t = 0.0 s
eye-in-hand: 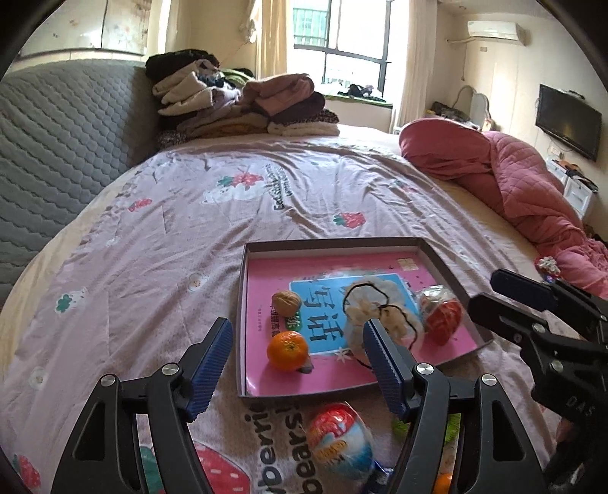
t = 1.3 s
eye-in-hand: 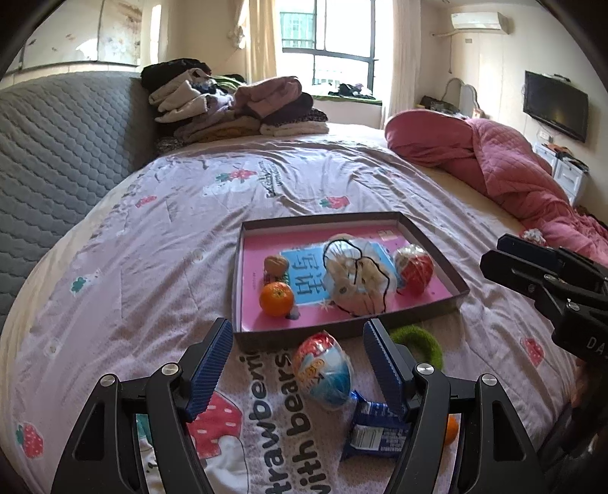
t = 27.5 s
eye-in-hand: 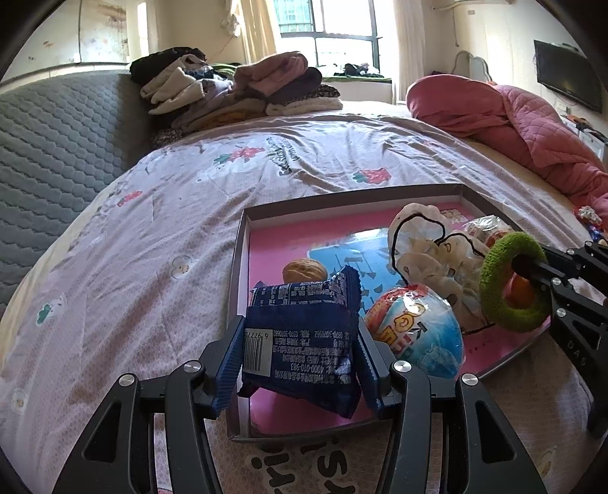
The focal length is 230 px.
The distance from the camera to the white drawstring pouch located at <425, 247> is 5.8 inches.
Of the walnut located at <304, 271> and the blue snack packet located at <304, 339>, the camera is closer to the blue snack packet.
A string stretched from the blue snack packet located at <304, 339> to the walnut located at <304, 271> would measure 3.2 inches.
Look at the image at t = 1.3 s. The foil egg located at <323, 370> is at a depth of 6.7 inches.
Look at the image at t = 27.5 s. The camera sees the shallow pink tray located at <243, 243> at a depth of 8.8 inches.
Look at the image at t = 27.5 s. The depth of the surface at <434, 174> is 13.6 inches.
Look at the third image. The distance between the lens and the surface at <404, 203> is 10.7 inches.
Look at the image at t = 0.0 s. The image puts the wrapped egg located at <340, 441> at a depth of 5.1 inches.
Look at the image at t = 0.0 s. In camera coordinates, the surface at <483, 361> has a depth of 8.6 inches.
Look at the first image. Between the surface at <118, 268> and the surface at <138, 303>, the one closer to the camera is the surface at <138, 303>.
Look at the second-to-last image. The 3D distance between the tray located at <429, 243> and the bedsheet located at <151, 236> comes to 20.1 inches.
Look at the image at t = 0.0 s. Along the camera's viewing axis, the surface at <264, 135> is 40.0 inches out.
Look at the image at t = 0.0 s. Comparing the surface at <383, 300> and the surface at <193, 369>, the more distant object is the surface at <383, 300>.
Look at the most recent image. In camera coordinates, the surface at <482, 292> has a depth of 4.9 inches.
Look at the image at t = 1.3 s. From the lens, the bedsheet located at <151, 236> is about 15.6 inches away.
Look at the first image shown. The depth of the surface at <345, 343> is 9.8 inches.
